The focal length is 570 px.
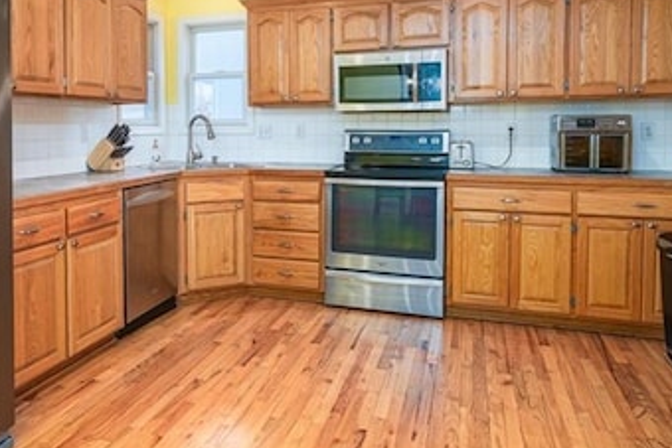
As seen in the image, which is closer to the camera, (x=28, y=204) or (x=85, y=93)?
(x=28, y=204)

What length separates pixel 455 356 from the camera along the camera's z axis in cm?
324

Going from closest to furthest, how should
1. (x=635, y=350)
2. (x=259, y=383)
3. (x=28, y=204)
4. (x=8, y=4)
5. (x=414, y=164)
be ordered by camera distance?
(x=8, y=4) < (x=28, y=204) < (x=259, y=383) < (x=635, y=350) < (x=414, y=164)

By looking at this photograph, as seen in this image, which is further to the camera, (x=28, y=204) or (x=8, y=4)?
(x=28, y=204)

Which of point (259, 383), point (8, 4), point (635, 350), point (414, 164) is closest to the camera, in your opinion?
point (8, 4)

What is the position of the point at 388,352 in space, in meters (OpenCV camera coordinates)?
(0.25, 0.67, 3.26)

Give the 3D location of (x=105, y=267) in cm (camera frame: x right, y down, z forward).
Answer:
(-124, 23, 298)

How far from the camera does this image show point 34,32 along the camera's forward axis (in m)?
2.65

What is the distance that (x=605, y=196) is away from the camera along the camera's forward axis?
3513mm

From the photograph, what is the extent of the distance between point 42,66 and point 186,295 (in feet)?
6.02

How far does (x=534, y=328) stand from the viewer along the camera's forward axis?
3730 millimetres

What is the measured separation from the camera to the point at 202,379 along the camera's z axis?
279 cm

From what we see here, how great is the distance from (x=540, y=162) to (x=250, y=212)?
6.67ft

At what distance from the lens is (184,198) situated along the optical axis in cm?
378

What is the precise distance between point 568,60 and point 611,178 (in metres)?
0.80

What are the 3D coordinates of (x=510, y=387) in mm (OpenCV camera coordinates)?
(773, 728, 2895)

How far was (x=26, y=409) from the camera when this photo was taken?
242 cm

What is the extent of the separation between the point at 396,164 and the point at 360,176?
41 centimetres

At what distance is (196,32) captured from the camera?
15.1 feet

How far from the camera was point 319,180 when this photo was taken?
3906 mm

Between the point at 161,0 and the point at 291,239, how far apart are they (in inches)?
89.9

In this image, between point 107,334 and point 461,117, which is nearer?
point 107,334

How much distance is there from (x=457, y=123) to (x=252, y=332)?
2.06 meters
